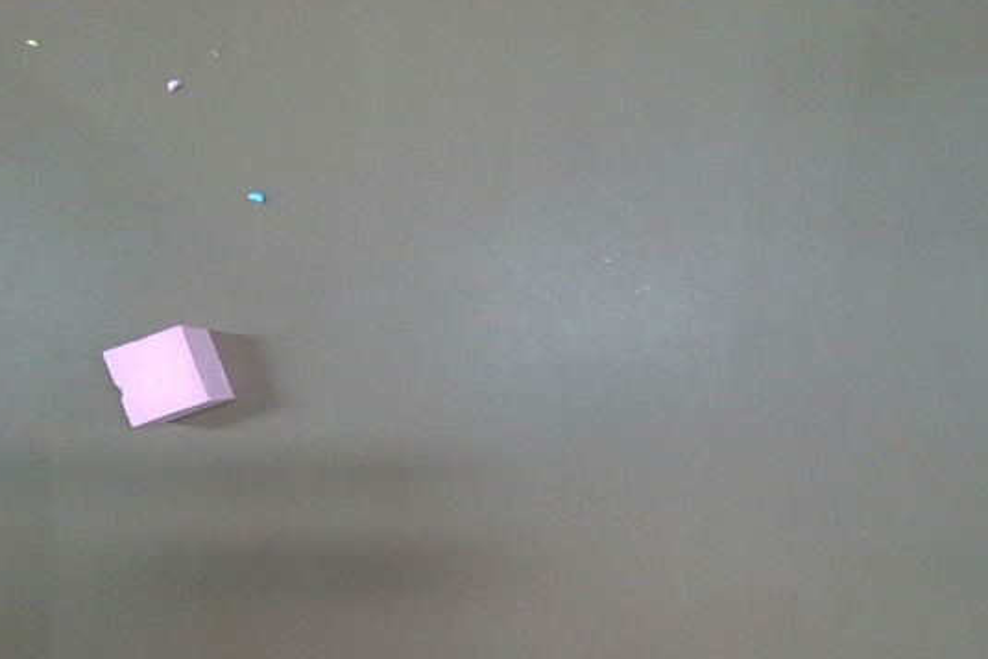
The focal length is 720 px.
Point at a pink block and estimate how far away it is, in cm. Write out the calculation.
Location: (167, 375)
Edges: (120, 392), (219, 356)
Apparent span = sqrt((219 - 120)**2 + (392 - 356)**2) = 105 px
True span ~ 7.6 cm
Depth = focal length * true span / apparent span = 720 * 7.6 / 105 = 52.1 cm
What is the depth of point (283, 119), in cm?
56.9
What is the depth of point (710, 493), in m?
0.607
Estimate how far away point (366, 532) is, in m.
0.600
